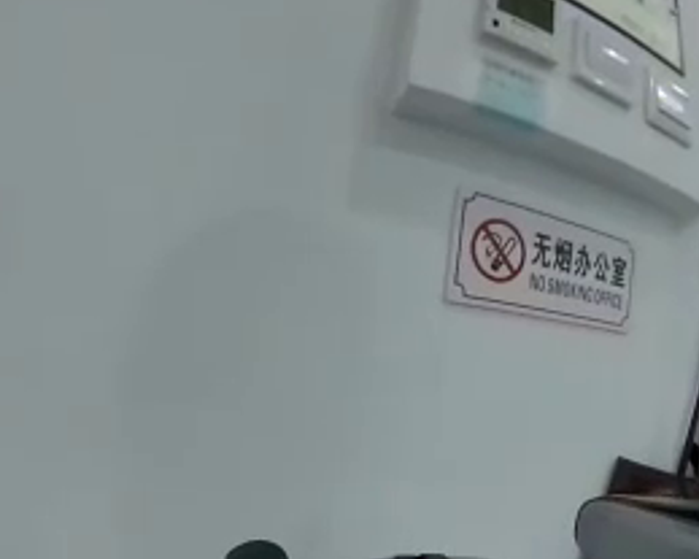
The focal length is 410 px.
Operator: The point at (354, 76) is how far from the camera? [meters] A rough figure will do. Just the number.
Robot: 0.38
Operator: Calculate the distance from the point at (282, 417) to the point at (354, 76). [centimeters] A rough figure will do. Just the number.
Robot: 31
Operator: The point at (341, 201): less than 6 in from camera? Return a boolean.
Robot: false
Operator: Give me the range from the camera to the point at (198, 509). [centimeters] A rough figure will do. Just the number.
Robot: 31
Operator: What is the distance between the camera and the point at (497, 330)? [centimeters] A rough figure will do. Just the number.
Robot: 38
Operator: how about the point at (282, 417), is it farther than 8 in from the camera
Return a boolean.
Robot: true
